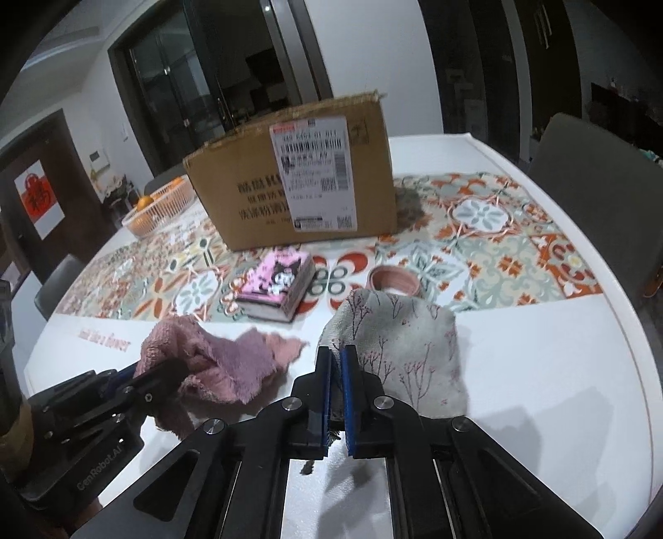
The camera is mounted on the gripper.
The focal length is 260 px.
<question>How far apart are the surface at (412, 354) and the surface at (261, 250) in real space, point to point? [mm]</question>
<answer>250</answer>
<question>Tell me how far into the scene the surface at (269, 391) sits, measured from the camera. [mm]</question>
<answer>176</answer>
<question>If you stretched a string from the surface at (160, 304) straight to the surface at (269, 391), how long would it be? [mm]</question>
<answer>239</answer>
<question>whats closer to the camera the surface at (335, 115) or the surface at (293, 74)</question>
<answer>surface at (335, 115)</answer>
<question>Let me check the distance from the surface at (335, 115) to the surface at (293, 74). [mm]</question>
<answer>1574</answer>
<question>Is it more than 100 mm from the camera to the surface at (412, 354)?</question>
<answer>Yes.</answer>
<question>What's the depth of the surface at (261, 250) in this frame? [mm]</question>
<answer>320</answer>
